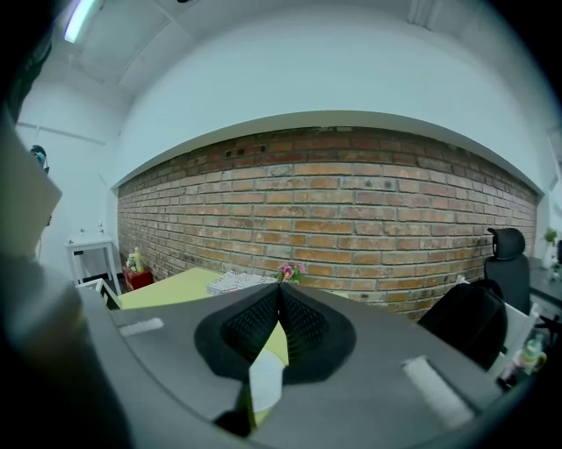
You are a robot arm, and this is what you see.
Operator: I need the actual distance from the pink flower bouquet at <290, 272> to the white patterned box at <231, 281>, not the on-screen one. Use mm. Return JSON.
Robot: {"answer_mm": 261}
